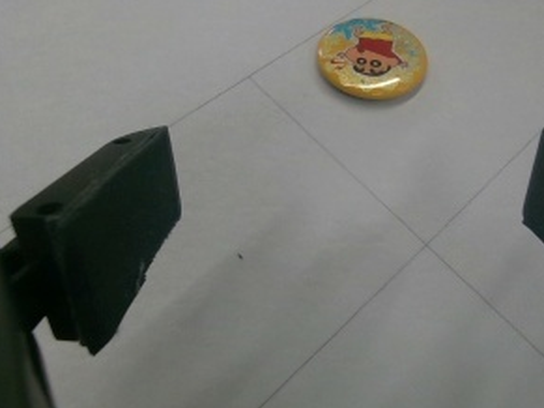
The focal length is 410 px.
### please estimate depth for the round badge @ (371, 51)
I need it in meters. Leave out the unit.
0.159

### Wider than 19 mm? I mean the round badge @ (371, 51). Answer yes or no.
yes

